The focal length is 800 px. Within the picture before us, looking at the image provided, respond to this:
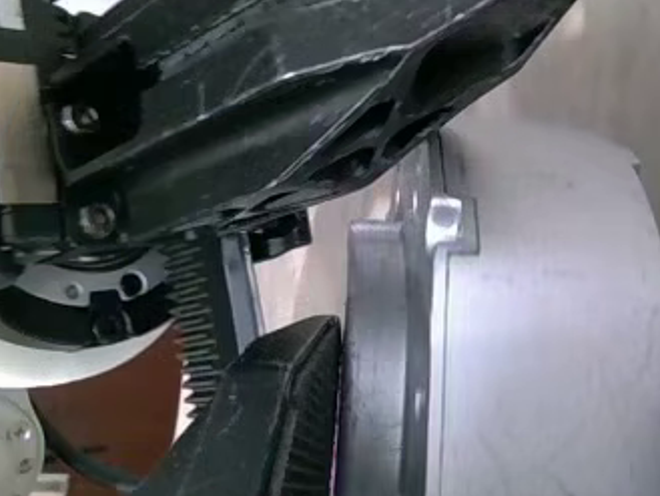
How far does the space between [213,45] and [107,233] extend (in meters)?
0.029

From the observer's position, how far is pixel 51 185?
0.099 meters

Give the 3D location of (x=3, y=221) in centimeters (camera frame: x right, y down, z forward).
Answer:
(-3.7, -0.3, 9.7)

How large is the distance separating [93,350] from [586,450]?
91mm

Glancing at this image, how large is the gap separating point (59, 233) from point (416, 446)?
50 millimetres

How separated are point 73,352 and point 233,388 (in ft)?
0.204

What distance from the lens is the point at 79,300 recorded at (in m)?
0.129

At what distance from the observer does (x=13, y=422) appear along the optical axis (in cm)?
20.2

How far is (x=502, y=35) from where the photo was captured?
0.079m

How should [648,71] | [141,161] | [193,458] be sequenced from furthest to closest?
[648,71] → [141,161] → [193,458]

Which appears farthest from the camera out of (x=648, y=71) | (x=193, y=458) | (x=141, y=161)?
(x=648, y=71)

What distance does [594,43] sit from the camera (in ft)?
0.425

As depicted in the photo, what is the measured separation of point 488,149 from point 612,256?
0.020 m

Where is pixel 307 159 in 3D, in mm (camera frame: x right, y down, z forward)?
(-2, -9, 84)

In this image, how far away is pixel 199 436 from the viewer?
0.239 ft

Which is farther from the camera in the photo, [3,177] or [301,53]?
[3,177]

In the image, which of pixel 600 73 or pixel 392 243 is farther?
pixel 600 73

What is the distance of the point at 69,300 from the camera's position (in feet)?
0.419

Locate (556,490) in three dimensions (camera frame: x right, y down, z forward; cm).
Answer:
(2.1, 2.3, 7.1)

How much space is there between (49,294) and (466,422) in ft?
0.247

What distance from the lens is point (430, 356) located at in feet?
0.251

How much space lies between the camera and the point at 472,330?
0.076m
